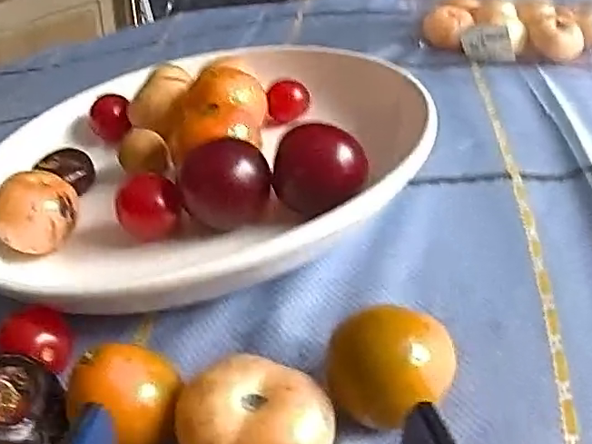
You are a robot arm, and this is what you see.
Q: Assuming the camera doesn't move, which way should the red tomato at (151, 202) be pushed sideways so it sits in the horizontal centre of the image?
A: right
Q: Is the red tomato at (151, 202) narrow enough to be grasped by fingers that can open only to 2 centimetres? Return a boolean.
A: false
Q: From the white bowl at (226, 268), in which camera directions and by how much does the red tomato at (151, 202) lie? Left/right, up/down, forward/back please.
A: left 3.6 centimetres, then up 2.9 centimetres, then forward 5.7 centimetres
